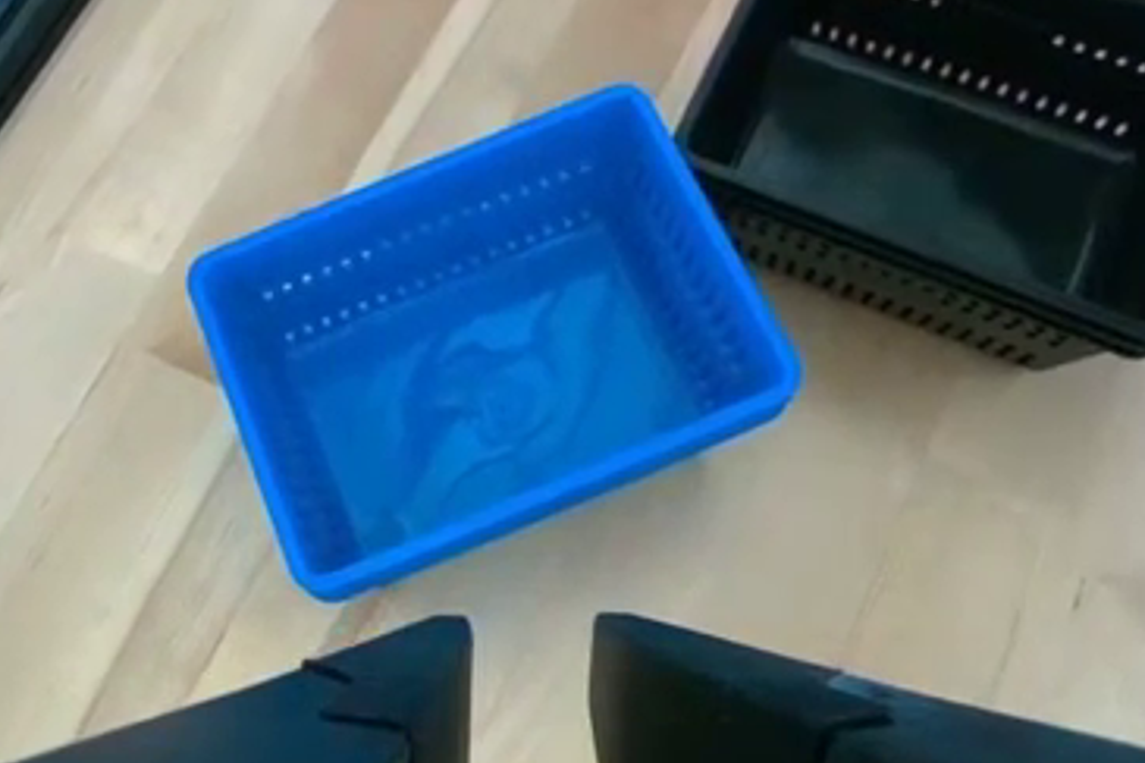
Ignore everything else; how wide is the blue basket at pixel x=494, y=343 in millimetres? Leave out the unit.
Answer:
155
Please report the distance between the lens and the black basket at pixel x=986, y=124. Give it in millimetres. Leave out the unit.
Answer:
381
